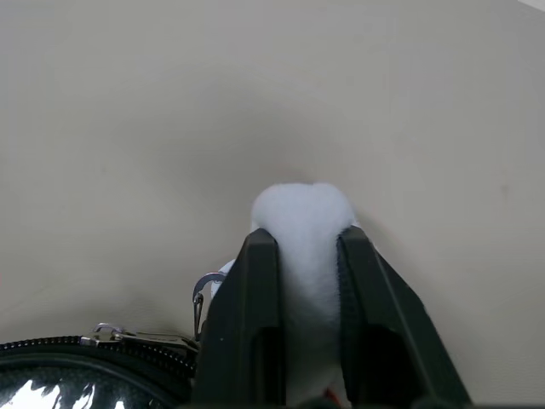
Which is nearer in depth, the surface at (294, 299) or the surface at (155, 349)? the surface at (294, 299)
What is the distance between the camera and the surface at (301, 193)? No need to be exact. 3 in
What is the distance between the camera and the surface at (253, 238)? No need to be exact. 3 in
